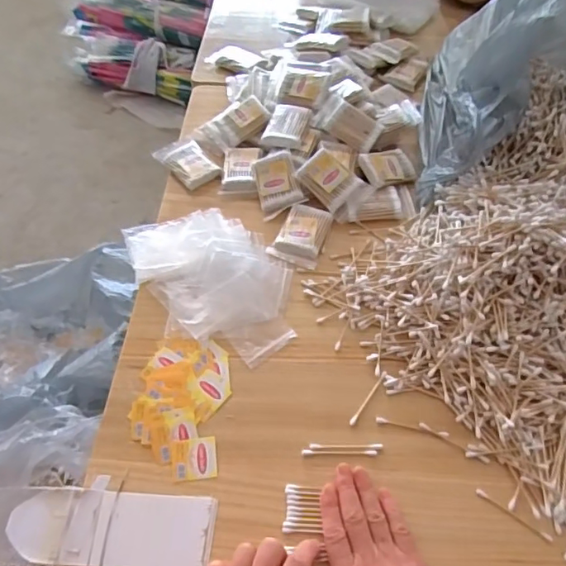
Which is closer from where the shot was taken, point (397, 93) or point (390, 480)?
point (390, 480)

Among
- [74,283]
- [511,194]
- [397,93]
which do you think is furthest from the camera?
[74,283]

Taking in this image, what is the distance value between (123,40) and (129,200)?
0.533 meters

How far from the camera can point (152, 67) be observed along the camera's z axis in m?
1.538

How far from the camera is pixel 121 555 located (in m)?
0.437

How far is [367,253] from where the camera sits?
612 mm

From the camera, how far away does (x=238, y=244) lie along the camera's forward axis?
60.3cm

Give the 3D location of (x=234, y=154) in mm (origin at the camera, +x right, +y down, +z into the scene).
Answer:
(-67, -175, 699)

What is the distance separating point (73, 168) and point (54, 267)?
18.53 inches

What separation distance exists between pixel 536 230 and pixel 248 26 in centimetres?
67.4

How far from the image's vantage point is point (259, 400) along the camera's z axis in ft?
1.685

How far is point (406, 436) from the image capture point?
489 mm

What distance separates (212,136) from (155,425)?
0.412m

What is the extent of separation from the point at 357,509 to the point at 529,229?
12.28 inches

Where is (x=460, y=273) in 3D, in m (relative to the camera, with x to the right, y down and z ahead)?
(0.178, -0.010, 0.513)

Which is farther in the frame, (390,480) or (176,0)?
(176,0)

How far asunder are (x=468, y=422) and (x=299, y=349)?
0.181 metres

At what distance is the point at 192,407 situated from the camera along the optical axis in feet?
1.649

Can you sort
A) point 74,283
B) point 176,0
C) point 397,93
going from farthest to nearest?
1. point 176,0
2. point 74,283
3. point 397,93

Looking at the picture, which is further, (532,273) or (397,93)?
(397,93)

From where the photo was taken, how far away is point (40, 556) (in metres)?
0.431

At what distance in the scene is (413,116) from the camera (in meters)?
0.703

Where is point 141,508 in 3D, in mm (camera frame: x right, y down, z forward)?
(-127, 202, 458)
